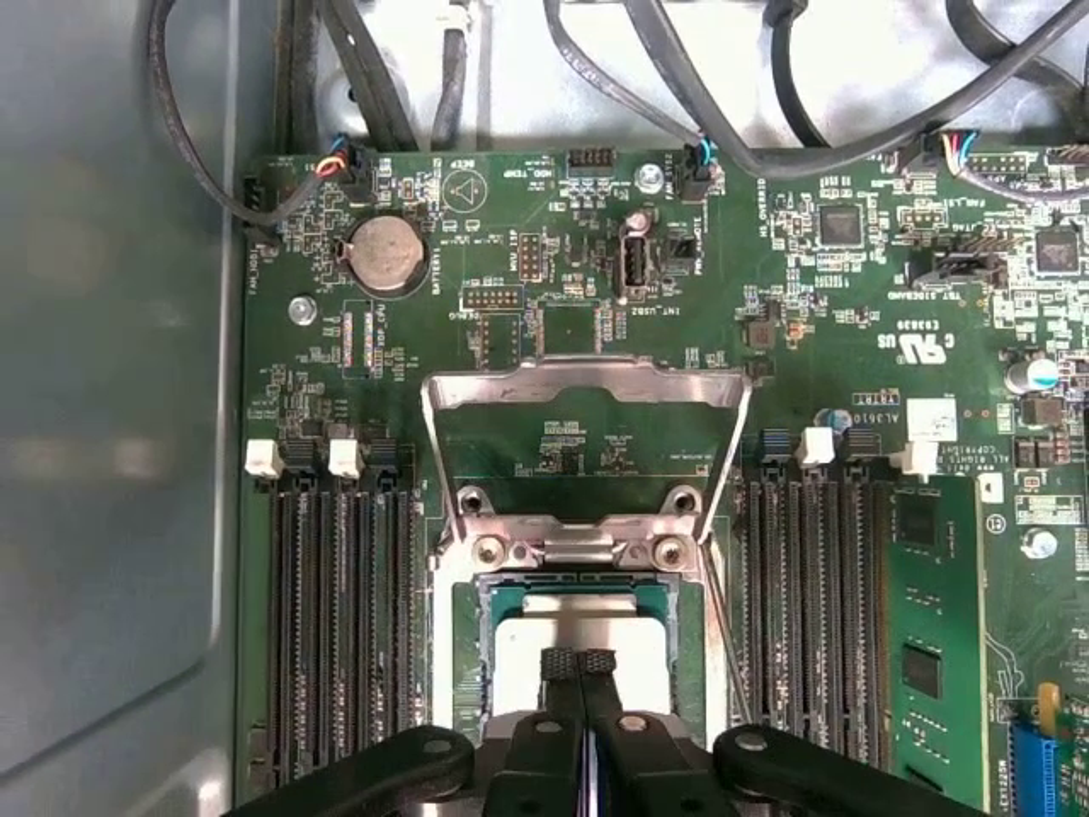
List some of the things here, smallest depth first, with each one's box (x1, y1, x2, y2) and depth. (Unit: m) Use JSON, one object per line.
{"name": "black cable", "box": [544, 0, 701, 145], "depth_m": 0.135}
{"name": "black cable", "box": [624, 0, 1089, 180], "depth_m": 0.145}
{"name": "black square chip", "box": [902, 643, 943, 700], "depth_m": 0.156}
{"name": "black square chip", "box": [897, 494, 938, 550], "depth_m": 0.159}
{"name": "green motherboard", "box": [238, 148, 1089, 814], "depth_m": 0.163}
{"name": "blue connector", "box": [1012, 723, 1058, 817], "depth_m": 0.165}
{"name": "black memory slot", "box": [841, 473, 871, 763], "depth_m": 0.172}
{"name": "black memory slot", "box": [801, 473, 830, 747], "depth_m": 0.173}
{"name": "black memory slot", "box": [818, 480, 846, 754], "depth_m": 0.173}
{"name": "black memory slot", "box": [783, 480, 810, 735], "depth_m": 0.174}
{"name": "black memory slot", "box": [334, 485, 359, 759], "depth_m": 0.175}
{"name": "black memory slot", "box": [761, 473, 790, 728], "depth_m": 0.175}
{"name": "black memory slot", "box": [390, 492, 419, 732], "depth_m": 0.177}
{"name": "black square chip", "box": [1036, 228, 1080, 276], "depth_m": 0.180}
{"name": "black square chip", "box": [818, 204, 864, 247], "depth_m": 0.181}
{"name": "black cable", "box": [764, 0, 829, 148], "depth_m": 0.191}
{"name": "black cable", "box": [320, 0, 419, 151], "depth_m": 0.196}
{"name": "black cable", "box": [430, 29, 468, 151], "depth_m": 0.200}

